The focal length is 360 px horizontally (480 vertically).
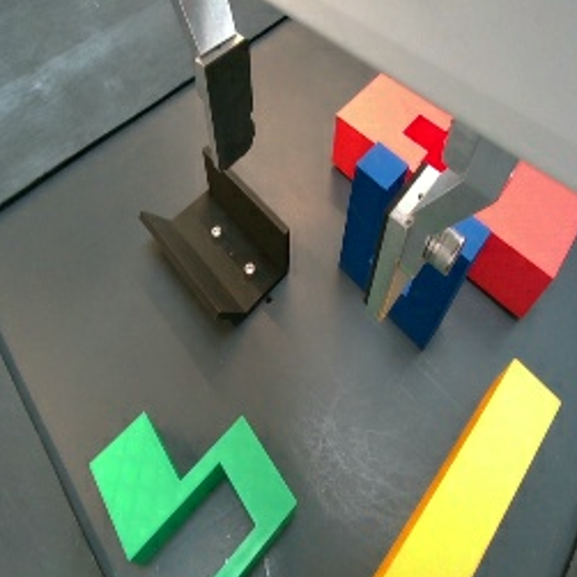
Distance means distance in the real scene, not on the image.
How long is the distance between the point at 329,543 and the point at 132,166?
14.38 inches

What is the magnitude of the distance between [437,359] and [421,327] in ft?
0.10

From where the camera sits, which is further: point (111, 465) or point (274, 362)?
point (274, 362)

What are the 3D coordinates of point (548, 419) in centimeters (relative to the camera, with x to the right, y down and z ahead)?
(18.7, 7.1, 26.0)

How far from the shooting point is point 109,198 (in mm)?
397

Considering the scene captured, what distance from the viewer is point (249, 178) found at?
414 millimetres

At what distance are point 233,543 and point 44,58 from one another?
0.44 metres

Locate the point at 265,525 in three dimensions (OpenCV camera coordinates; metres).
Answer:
(-0.015, 0.117, 0.234)

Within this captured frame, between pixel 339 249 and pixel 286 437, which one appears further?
pixel 339 249

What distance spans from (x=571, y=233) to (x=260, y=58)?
1.353 feet

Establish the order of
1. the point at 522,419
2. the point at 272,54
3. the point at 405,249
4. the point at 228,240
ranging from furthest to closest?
the point at 272,54
the point at 228,240
the point at 522,419
the point at 405,249

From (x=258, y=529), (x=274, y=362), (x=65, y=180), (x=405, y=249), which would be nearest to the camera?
(x=405, y=249)

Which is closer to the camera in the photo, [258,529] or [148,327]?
[258,529]

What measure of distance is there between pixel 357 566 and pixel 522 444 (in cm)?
13.2

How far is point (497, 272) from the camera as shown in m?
0.33

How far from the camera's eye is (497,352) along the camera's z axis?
0.32m

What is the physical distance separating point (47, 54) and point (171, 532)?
0.42 metres

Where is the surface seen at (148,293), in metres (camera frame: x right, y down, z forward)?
(-0.136, 0.003, 0.345)

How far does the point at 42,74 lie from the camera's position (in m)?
0.40

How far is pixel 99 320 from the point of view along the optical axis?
13.02 inches

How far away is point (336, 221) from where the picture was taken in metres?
0.39

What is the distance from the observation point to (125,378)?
12.10 inches

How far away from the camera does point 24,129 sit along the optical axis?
39.5cm
